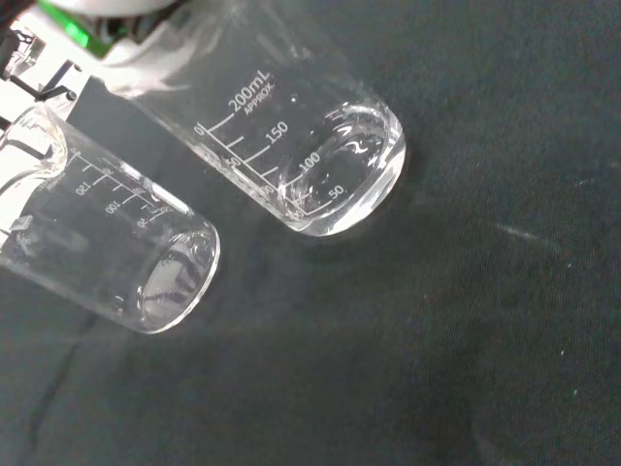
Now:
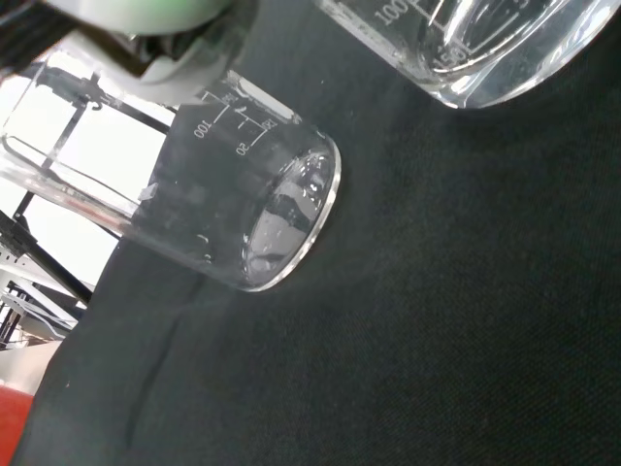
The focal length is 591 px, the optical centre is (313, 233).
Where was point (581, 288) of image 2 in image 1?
[351, 356]
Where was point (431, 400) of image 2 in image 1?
[273, 413]
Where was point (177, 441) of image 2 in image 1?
[84, 443]
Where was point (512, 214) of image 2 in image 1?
[324, 308]
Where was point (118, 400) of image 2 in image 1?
[15, 412]
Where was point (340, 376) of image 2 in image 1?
[218, 398]
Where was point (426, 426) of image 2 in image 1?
[270, 428]
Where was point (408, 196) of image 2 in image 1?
[266, 283]
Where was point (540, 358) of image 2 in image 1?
[329, 392]
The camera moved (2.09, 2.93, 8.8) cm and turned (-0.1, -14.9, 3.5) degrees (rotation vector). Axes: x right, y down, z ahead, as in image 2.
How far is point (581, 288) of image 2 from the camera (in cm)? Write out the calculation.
Same point in image 1: (351, 356)
Lens distortion: small
With the camera's turn undone = (351, 356) rotated by (0.1, 14.9, -3.5) degrees = (520, 354)
Shift in y = 354 - 288 = 66 px
Pixels from centre = 354 - 233 = 121 px
Depth = (focal length * move down - pixels from centre * move ahead) / shift = (591 * 2.93 - 121 * 8.8) / 66 = (1731.63 - 1064.8) / 66 = 666.83 / 66 = 10.1 cm
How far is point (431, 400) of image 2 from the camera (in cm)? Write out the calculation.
Same point in image 1: (273, 413)
Lens distortion: small
With the camera's turn undone = (273, 413) rotated by (0.1, 14.9, -3.5) degrees = (439, 413)
Shift in y = 413 - 400 = 13 px
Pixels from centre = 413 - 233 = 180 px
Depth = (focal length * move down - pixels from centre * move ahead) / shift = (591 * 2.93 - 180 * 8.8) / 13 = (1731.63 - 1584) / 13 = 147.63 / 13 = 11.4 cm
